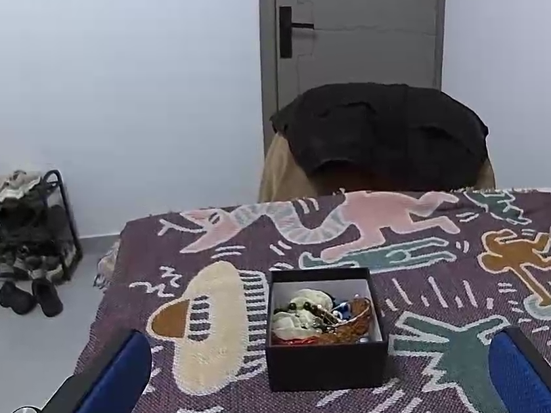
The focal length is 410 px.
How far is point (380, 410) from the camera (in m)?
0.325
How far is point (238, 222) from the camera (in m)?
0.628
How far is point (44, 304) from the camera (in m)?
1.450
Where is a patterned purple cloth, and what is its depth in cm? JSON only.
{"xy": [446, 412], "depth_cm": 31.8}
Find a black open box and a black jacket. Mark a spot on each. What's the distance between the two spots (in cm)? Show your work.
Black open box: pixel (326, 354), depth ≈ 32.6 cm
Black jacket: pixel (383, 137), depth ≈ 86.9 cm
Difference in the image plane ≈ 31.5 cm
Depth difference = 86.9 - 32.6 = 54.3 cm
Distance = √(difference in the image plane² + depth difference²) = √(31.5² + 54.3²) = 62.8 cm
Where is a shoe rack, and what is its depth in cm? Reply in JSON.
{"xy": [14, 226], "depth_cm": 152.5}
